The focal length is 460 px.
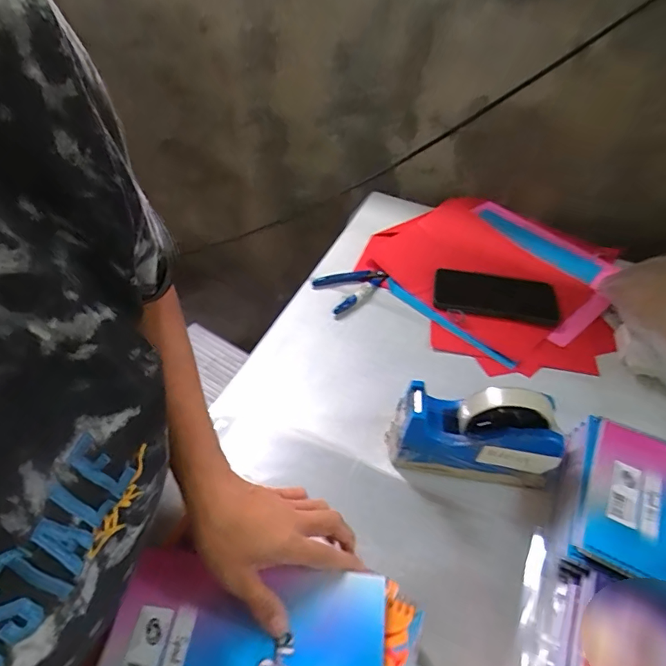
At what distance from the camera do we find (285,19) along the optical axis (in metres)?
0.817

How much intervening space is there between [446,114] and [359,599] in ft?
2.577

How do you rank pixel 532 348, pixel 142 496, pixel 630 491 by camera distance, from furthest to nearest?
pixel 532 348 > pixel 630 491 > pixel 142 496

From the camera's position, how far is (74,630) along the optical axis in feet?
0.814

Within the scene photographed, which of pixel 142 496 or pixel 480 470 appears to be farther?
pixel 480 470

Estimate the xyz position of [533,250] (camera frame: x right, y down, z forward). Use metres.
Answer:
(0.325, -0.133, 0.748)

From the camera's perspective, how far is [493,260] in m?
0.710

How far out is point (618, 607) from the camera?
36.4 centimetres

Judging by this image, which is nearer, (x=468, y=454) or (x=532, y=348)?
(x=468, y=454)

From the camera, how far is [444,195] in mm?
892

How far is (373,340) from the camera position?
60.8cm

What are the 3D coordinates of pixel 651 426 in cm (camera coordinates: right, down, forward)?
(35.8, 10.5, 51.9)

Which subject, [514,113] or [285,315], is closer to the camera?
[285,315]

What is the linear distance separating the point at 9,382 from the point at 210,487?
0.187 meters

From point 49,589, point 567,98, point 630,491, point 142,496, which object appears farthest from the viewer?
point 567,98

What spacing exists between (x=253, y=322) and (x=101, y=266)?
3.579ft

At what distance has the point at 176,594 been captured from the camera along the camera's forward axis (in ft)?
1.157

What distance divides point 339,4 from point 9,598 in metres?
0.853

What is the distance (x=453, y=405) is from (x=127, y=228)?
35.9cm

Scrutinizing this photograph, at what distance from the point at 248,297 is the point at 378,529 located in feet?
3.054

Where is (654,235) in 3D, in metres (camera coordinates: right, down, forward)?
(0.666, -0.202, 0.958)

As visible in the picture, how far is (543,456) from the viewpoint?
0.443 m

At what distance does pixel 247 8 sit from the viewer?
834 millimetres
